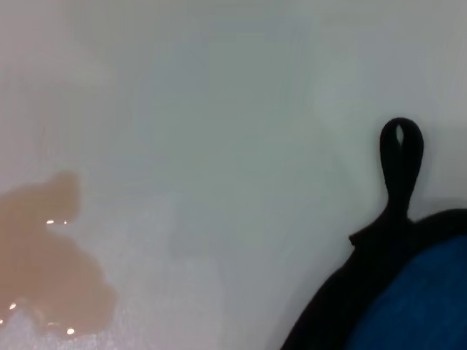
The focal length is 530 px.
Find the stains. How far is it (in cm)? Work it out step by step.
Position in the image: (37, 271)
Opposite edges: (47, 181), (50, 331)
Size in pixels = √((50 - 47)² + (331 - 181)²) = 150 px
Real size ≈ 5.1 cm
Distance from the camera = focal length · real size / size in pixels = 530 · 5.1 / 150 = 18.0 cm
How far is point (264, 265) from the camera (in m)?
0.186
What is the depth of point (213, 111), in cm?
19.8
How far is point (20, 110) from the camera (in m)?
0.195
